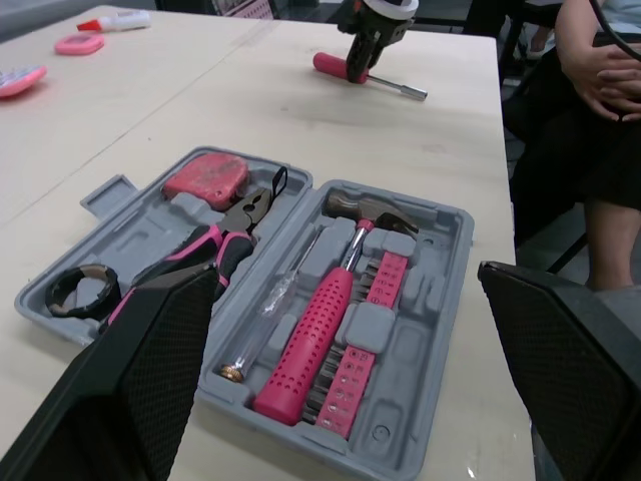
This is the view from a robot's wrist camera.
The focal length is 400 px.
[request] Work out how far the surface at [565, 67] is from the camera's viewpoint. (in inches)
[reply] 31 in
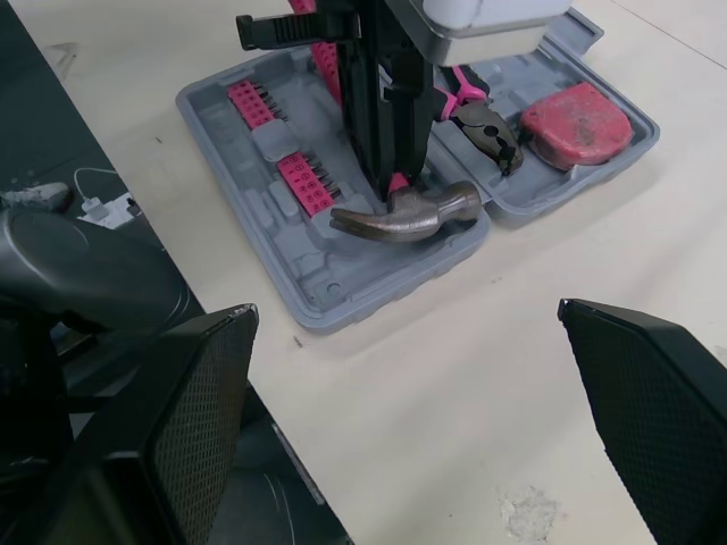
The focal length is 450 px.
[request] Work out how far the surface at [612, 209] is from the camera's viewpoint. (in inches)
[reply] 11 in
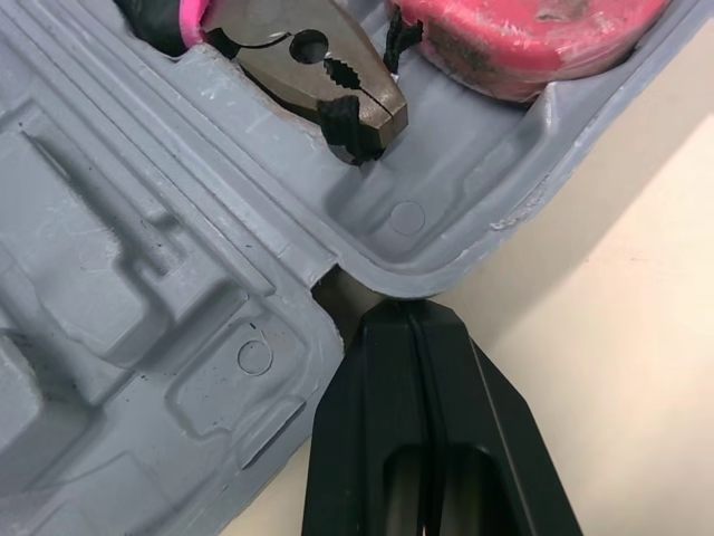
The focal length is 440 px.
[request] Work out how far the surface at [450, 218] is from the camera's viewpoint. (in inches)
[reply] 4 in
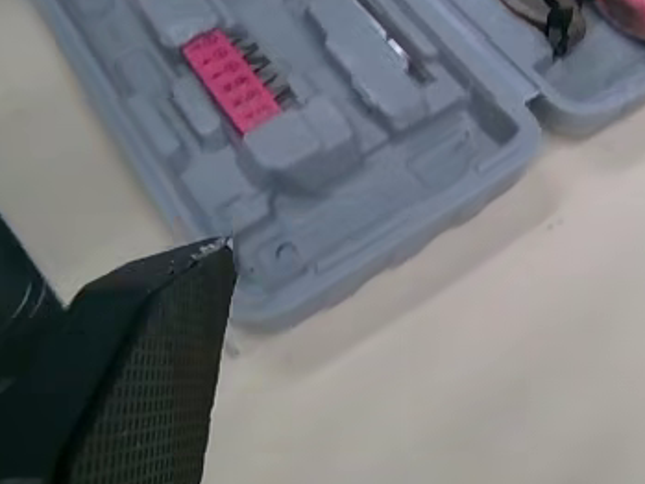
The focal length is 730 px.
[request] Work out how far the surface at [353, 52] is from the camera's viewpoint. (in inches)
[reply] 11 in
